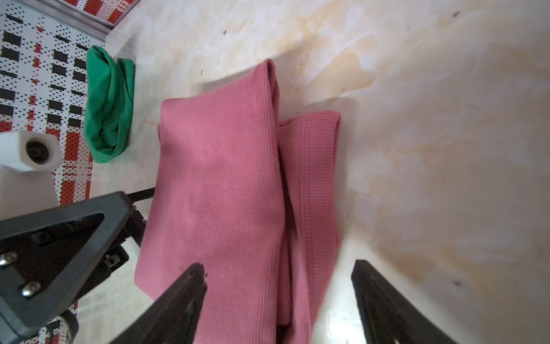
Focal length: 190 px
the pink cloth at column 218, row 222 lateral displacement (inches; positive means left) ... +1.6
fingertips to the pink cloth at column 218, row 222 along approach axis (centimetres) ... 4.3
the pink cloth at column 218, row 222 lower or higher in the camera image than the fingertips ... higher
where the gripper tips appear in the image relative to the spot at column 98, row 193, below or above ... below
